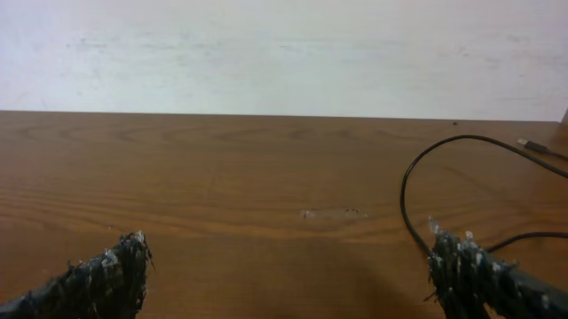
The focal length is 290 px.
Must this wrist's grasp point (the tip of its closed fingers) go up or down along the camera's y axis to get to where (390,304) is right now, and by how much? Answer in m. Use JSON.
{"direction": "down", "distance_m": 0.096}

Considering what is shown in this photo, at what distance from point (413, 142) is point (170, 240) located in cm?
43.1

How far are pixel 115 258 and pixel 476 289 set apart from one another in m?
0.097

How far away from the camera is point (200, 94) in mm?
602

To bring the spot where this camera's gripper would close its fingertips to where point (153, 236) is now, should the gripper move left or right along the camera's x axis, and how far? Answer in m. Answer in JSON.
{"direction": "left", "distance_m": 0.144}

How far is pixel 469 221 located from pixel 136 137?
54.0cm

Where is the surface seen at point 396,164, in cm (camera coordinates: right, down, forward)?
(18.2, 1.0, 45.6)

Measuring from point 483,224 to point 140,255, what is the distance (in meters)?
0.383

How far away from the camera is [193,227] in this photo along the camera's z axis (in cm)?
33.6

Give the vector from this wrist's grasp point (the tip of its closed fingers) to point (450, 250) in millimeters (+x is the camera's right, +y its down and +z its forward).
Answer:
(50, -8, -11)

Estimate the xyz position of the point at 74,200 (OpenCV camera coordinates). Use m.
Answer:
(-0.273, 0.056, 0.375)

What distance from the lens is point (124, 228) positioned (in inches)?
13.14

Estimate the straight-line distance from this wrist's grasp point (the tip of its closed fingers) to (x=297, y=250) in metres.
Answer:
0.224

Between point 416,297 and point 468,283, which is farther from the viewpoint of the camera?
point 416,297

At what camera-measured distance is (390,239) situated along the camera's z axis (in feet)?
1.056

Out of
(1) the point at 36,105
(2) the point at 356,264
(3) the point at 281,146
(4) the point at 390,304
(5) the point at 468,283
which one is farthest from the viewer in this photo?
(1) the point at 36,105

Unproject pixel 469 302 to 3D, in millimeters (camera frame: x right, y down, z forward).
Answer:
(53, 41, 80)

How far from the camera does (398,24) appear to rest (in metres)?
0.521

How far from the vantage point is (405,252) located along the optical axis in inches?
12.05

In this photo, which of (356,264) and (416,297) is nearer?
(416,297)

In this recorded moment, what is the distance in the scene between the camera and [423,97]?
0.585m

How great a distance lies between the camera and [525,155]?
0.478 metres

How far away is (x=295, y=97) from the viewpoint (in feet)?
1.962

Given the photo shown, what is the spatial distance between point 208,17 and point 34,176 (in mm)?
384

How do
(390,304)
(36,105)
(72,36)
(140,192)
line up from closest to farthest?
(390,304) < (140,192) < (72,36) < (36,105)

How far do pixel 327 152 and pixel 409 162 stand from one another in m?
0.131

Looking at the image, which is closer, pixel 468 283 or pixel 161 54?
pixel 468 283
